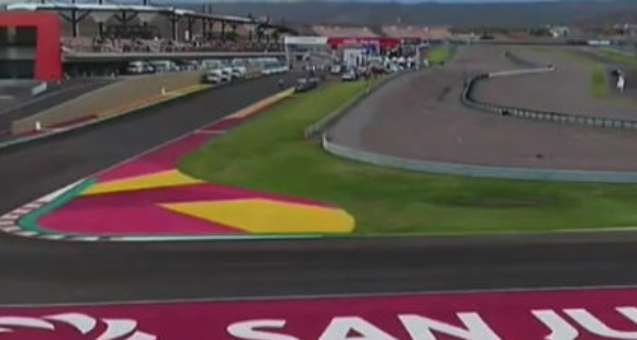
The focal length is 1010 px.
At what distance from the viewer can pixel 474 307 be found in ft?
65.8

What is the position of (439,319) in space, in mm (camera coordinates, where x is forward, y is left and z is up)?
(19248, -2314, -2867)

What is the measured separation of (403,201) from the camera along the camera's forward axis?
3346 centimetres

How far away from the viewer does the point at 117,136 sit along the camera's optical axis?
58968 millimetres

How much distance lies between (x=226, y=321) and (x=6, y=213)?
16.0 meters

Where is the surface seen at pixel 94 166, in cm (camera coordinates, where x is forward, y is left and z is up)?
(4644, 1000, 13)

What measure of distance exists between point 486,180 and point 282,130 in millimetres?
23453

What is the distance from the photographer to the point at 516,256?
971 inches

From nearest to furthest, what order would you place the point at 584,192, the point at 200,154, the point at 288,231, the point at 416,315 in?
the point at 416,315, the point at 288,231, the point at 584,192, the point at 200,154

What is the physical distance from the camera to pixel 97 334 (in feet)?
62.3

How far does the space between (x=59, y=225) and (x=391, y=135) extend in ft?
89.9

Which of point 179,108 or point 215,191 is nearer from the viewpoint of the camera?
point 215,191

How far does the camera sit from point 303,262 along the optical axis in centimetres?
2455

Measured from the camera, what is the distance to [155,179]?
4161cm

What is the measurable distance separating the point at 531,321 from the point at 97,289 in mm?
9510

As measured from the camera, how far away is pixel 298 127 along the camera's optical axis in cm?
6106

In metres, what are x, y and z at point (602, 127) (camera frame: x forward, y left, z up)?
(57.88, -16.50, 2.47)

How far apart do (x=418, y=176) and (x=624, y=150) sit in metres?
13.8

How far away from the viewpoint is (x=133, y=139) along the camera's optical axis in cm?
5759

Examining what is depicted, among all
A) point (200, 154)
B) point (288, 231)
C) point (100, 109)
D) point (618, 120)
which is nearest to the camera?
point (288, 231)

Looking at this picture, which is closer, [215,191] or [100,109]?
[215,191]

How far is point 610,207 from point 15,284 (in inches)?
706

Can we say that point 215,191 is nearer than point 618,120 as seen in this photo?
Yes
